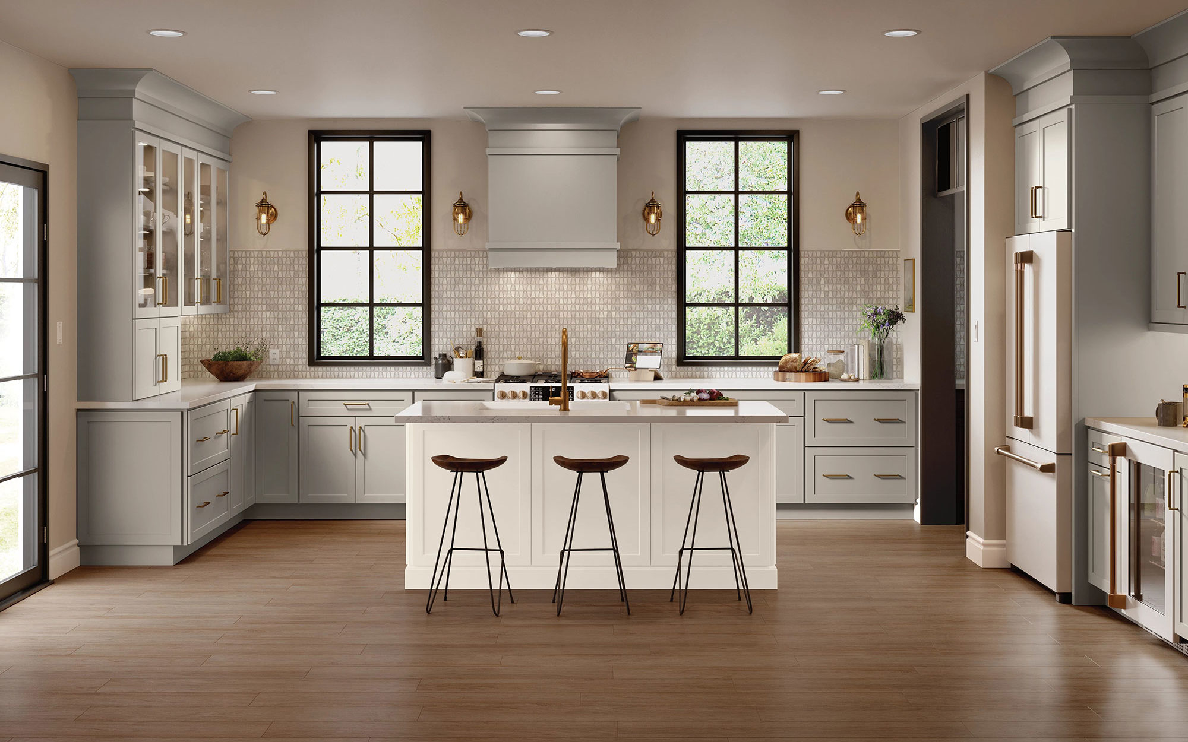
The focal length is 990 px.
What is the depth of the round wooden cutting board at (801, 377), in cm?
687.9
